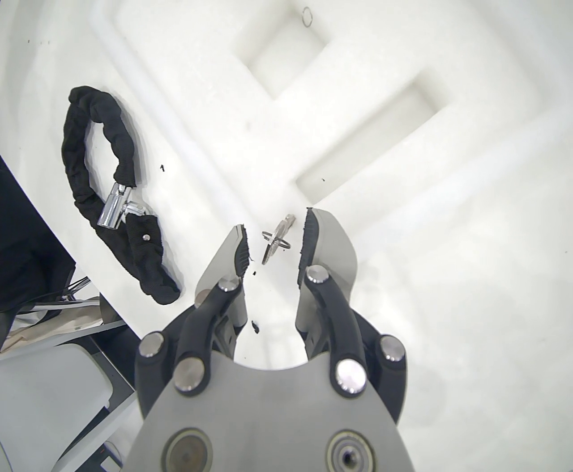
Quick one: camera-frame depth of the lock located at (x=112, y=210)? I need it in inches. Roughly 8.6 inches
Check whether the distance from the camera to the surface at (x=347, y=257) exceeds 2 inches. Yes
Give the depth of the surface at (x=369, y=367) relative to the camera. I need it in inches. Roughly 2.6 inches
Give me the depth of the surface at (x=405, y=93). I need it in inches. Roughly 4.7 inches
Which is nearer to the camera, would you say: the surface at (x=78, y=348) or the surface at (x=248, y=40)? The surface at (x=248, y=40)
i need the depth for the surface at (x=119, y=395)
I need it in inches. Roughly 17.1 inches
